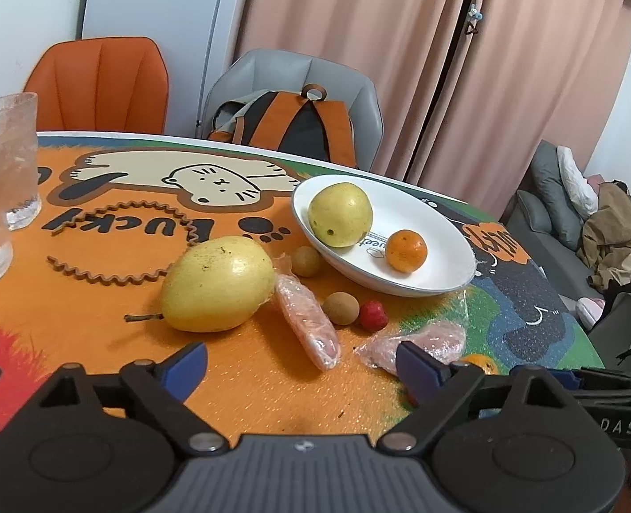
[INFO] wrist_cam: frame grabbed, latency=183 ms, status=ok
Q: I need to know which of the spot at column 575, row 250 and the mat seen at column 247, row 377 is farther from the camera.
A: spot at column 575, row 250
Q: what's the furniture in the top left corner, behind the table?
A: It's an orange chair.
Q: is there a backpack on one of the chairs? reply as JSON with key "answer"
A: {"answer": "yes"}
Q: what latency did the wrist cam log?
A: 183 ms
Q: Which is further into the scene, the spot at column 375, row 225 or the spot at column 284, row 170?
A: spot at column 284, row 170
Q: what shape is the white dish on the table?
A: The white dish is oval.
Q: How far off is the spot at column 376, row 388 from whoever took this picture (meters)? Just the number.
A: 0.217
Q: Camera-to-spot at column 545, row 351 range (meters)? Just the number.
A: 0.301
